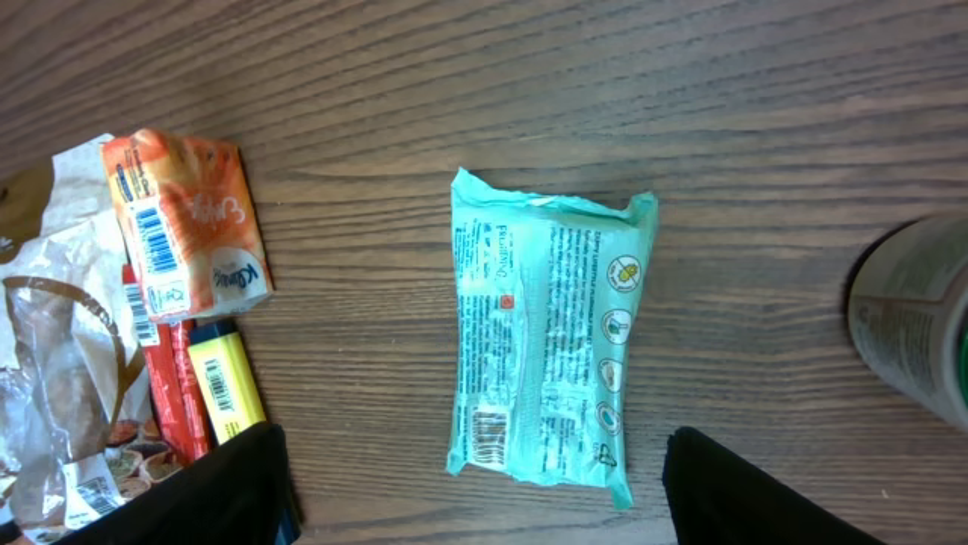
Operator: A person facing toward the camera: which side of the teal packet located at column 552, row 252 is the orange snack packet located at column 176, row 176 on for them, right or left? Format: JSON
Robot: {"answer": "right"}
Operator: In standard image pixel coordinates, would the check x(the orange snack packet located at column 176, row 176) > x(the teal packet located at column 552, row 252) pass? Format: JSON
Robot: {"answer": "no"}
